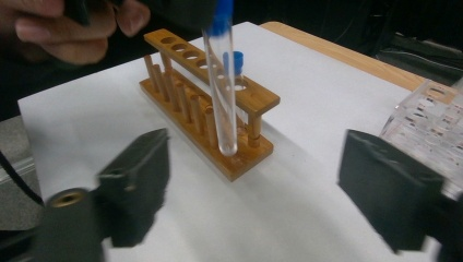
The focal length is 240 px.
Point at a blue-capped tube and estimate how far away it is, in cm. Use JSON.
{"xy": [216, 34], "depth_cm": 11.2}
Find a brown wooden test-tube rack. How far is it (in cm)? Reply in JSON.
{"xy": [180, 98], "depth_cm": 29.2}
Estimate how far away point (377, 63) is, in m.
0.479
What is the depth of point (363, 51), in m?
1.565
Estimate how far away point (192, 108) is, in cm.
27.4
